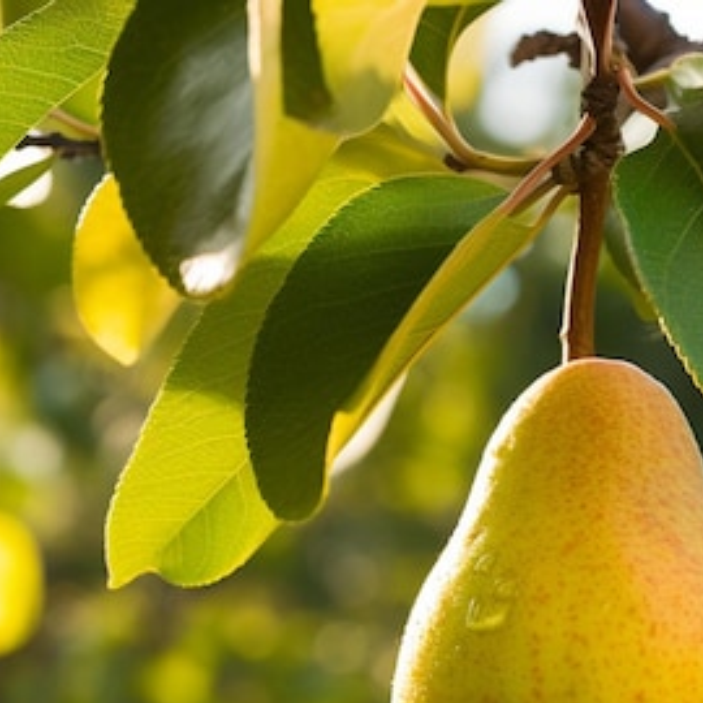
How long is the green leaf located at (201, 412) physically? Answer in cm.
9.2 centimeters
gripper aperture needed for the green leaf located at (201, 412)? Answer in cm.
3.4 centimeters
distance from the green leaf located at (201, 412) to the yellow pear located at (594, 657)? Answer in cm.
10.0 centimeters
distance from camera to the green leaf located at (201, 412)? Answer in cm.
55.8 centimeters
Say the depth of the yellow pear located at (594, 657). Answer in cm.
50.0 centimeters
